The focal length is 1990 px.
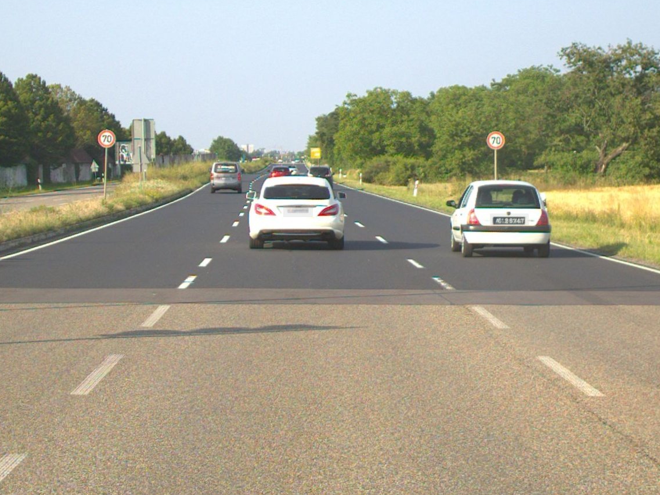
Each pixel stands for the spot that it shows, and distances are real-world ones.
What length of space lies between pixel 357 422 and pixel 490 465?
6.66 ft

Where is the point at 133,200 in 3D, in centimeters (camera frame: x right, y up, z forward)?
(-616, 147, 6233)

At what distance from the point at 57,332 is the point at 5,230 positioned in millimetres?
19450

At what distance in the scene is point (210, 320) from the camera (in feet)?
68.0

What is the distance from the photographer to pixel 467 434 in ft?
39.1

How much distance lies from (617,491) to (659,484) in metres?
0.46

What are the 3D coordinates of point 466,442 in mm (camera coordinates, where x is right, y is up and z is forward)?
(788, -1116, 11524)

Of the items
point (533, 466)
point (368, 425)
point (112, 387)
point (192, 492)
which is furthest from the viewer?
point (112, 387)

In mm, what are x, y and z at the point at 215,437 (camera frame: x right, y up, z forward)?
(-677, -1120, 11788)

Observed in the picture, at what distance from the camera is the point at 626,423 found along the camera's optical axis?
1269 cm

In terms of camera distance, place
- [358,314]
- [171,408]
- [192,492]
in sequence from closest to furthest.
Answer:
[192,492], [171,408], [358,314]

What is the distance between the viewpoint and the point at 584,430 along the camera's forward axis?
12.3 meters

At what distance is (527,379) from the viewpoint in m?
15.3

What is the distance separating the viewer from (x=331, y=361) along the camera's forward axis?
16586 mm

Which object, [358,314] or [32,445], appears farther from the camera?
[358,314]

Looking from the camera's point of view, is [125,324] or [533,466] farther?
[125,324]

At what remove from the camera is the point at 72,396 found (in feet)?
45.2

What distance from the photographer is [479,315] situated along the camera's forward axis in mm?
21689

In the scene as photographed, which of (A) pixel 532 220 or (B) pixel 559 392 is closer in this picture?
(B) pixel 559 392

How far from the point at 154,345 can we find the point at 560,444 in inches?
267

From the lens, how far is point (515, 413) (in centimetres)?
1303

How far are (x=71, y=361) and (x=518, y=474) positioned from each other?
22.0ft

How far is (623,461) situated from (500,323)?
9646 mm
